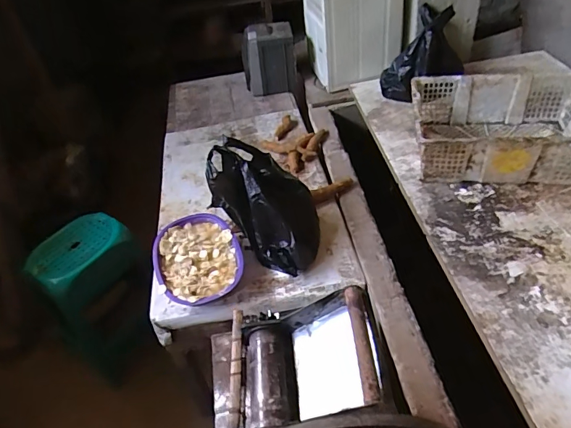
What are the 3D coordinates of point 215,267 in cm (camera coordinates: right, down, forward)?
(-17.7, 13.3, 104.5)

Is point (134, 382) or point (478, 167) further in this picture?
point (134, 382)

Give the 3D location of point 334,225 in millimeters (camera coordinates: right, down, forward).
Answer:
(135, 31, 1193)

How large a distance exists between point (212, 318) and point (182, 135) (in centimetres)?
84.6

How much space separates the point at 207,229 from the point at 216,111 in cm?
81.3

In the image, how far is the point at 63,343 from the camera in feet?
5.28

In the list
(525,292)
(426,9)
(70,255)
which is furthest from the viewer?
(426,9)

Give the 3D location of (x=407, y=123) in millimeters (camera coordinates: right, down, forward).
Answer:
(421, -314, 1477)

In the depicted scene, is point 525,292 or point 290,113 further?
point 290,113

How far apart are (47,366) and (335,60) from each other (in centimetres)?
163.3

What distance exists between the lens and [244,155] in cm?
106.1

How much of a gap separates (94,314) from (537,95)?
1.72 metres

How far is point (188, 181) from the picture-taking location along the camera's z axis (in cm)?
140.3

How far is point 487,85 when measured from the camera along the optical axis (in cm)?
133.9

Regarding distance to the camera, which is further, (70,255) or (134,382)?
(134,382)

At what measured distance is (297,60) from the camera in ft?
6.72

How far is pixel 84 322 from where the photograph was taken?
5.227 ft

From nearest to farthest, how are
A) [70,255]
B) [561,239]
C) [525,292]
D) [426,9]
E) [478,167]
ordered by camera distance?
[525,292], [561,239], [478,167], [70,255], [426,9]

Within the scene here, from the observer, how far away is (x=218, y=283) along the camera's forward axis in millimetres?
1010

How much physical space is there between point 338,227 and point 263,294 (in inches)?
11.72

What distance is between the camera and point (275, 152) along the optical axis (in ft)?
4.91

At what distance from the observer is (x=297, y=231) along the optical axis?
3.536 ft

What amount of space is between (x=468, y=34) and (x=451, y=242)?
992 mm
